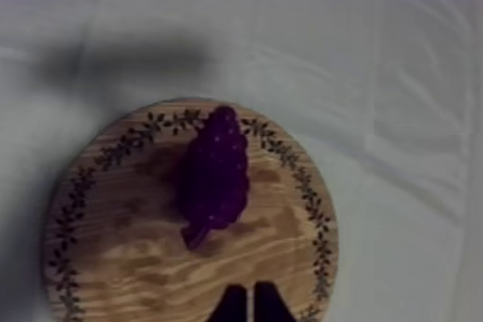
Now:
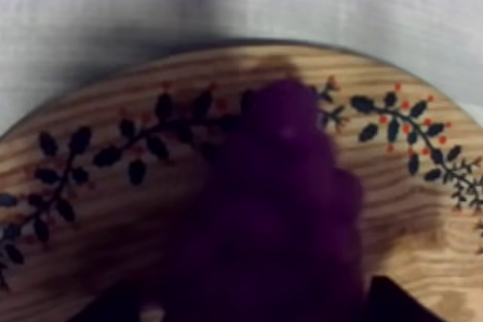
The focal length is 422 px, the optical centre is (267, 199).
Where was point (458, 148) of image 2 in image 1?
[281, 141]
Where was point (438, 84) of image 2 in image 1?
[273, 120]
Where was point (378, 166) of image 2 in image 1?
[250, 144]
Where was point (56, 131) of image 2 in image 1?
[154, 113]
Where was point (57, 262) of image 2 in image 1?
[141, 157]
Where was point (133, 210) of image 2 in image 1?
[171, 143]
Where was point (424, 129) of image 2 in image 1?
[266, 133]
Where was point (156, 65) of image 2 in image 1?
[186, 100]
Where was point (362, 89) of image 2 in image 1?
[245, 116]
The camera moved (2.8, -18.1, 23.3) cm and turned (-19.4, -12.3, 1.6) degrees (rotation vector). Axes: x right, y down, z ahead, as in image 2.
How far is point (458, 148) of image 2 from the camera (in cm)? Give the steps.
Same point in image 1: (281, 141)
Lens distortion: too large to triangulate
Depth ≈ 14.1 cm
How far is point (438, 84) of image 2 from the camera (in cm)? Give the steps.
Same point in image 1: (273, 120)
Lens distortion: too large to triangulate
Depth ≈ 13.8 cm
